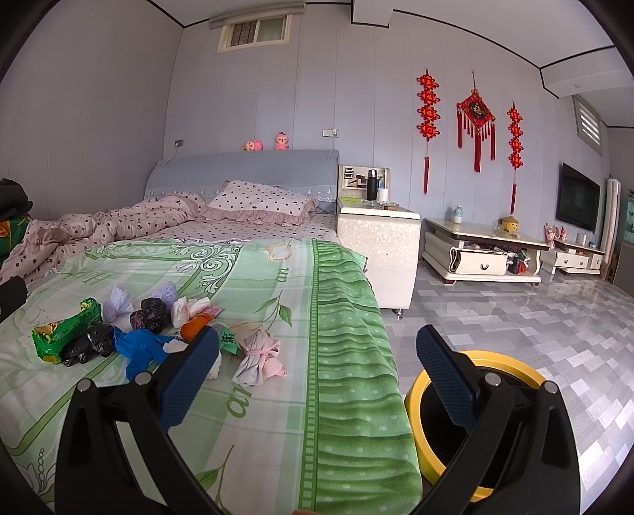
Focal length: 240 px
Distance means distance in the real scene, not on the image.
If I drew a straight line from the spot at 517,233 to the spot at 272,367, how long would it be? About 2.83 metres
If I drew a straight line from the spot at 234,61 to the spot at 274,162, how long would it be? About 1.43 metres
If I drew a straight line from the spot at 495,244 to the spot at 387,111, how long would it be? About 1.63 metres
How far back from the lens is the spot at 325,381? About 0.26 metres
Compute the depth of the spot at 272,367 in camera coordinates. About 0.27 metres
